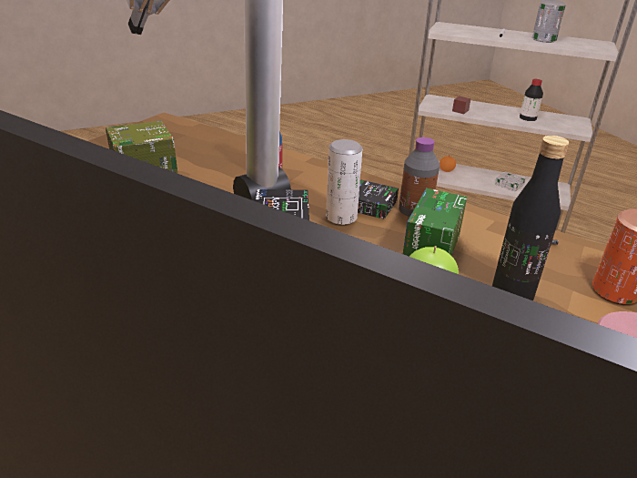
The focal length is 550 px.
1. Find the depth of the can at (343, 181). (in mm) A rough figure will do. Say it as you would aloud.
Eight hundred seventy-five millimetres.
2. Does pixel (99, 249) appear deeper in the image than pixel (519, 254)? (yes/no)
No.
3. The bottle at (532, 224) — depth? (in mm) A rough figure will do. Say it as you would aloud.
Six hundred ninety-one millimetres.
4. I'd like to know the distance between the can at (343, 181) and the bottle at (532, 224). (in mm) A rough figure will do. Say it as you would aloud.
Three hundred three millimetres.
